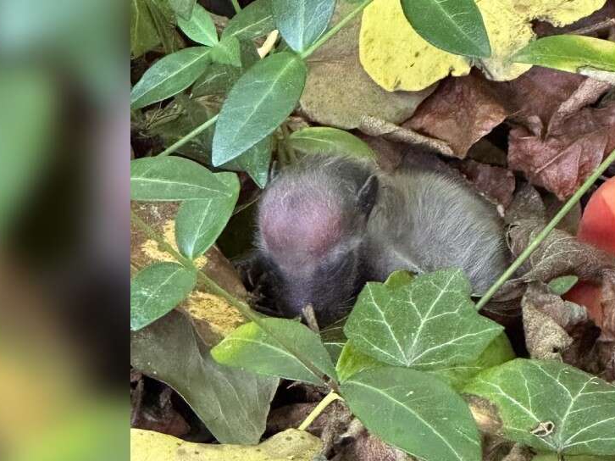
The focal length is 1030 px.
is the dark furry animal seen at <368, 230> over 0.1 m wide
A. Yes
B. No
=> B
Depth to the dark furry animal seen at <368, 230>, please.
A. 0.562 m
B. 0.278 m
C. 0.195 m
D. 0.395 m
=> D
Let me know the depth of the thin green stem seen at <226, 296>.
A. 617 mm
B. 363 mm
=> B
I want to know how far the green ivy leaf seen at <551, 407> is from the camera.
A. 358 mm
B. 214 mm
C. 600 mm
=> A
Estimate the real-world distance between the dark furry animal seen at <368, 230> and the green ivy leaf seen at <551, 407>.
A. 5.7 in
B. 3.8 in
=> B
